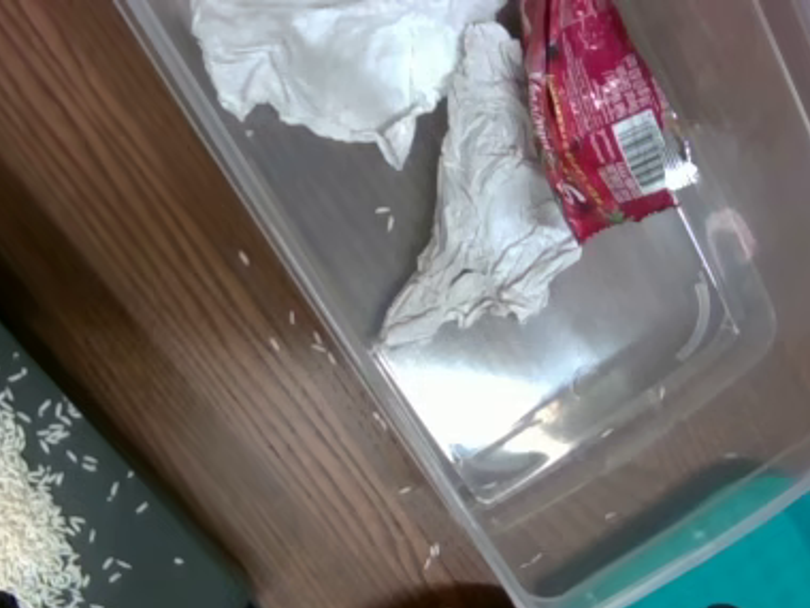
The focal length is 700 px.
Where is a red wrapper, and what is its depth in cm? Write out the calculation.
Location: (597, 103)
Opposite edges: (536, 124), (658, 94)
Apparent span = √((658 - 536)² + (124 - 94)²) = 126 px
Physical span ≈ 5.3 cm
Distance = focal length · physical span / apparent span = 700 · 5.3 / 126 = 29.4 cm
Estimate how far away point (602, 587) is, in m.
0.26
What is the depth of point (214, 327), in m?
0.32
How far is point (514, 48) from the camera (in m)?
0.29
